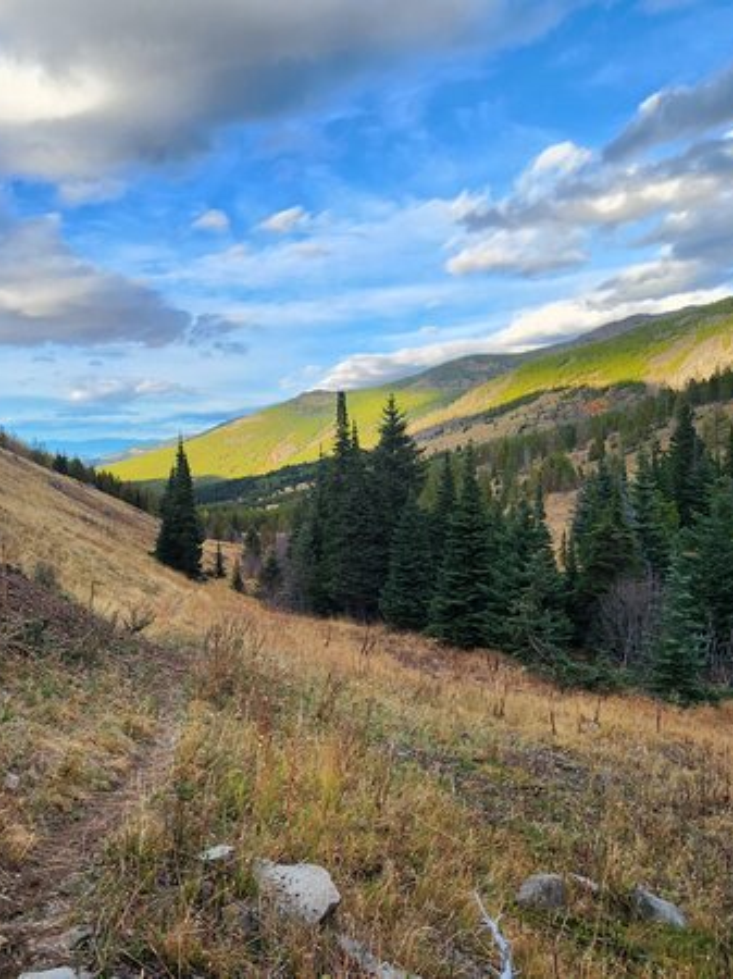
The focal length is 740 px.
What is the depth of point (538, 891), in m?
5.016
